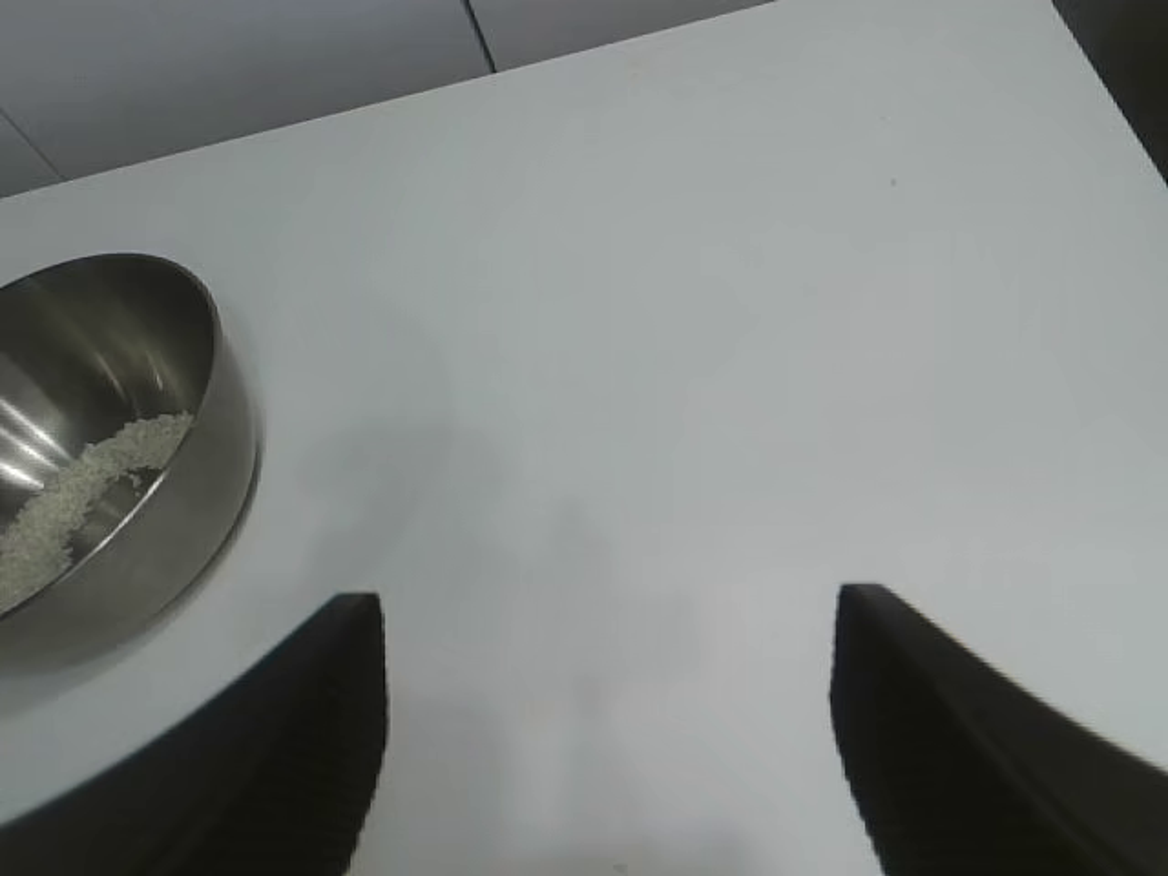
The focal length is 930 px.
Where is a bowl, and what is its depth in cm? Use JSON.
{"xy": [128, 418], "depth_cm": 49.2}
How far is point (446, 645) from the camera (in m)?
0.36
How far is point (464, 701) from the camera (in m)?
0.35
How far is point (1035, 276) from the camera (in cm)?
40.6
